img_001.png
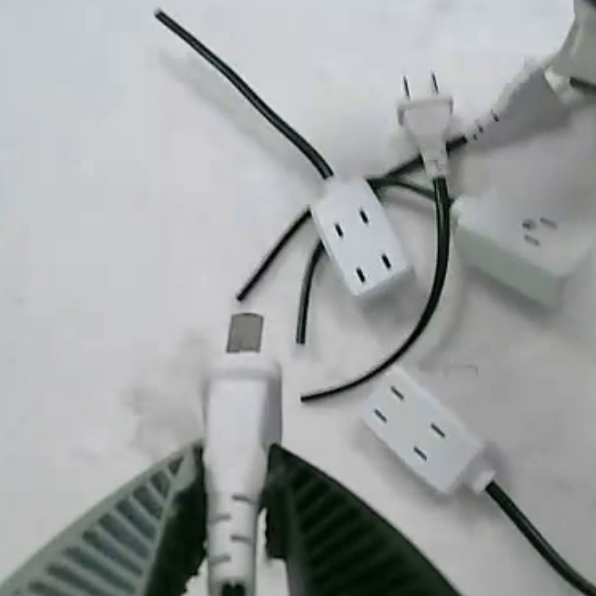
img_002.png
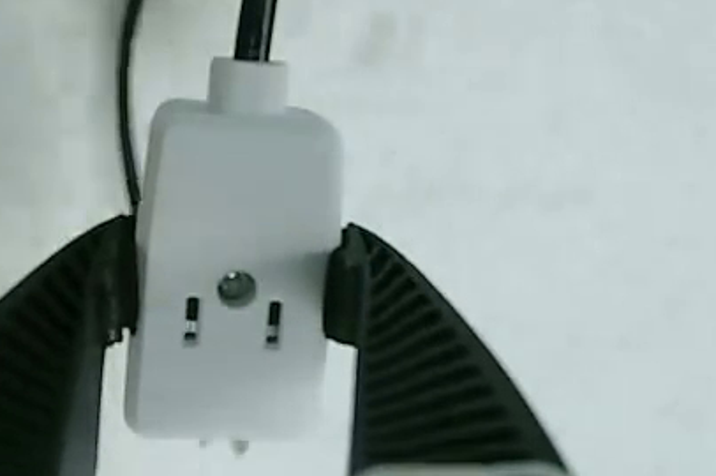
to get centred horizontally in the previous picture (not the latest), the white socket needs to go left.
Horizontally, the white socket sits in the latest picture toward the left.
